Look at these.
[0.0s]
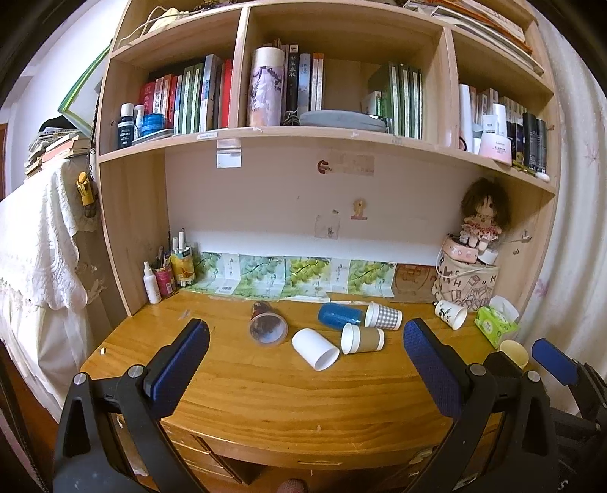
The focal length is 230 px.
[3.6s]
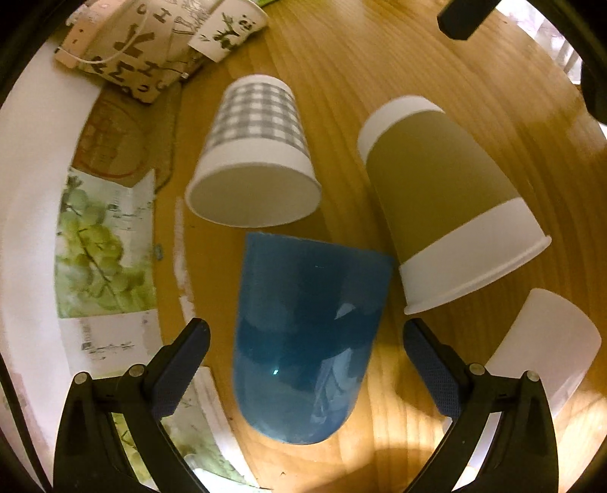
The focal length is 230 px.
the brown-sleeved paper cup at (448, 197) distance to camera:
6 cm
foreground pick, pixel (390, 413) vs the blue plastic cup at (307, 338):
the blue plastic cup at (307, 338)
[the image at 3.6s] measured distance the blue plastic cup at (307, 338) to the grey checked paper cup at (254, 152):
8 cm
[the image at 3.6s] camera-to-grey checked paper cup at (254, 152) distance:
9 cm
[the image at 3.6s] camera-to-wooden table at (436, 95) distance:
12 cm
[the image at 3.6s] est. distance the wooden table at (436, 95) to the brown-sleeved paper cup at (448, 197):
12 cm
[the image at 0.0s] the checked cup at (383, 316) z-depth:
54 cm
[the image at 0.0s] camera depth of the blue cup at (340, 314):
55 cm
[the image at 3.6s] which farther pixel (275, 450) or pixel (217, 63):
pixel (217, 63)
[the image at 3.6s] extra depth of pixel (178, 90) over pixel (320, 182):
8 cm
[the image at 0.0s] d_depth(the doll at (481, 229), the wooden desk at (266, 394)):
17 cm
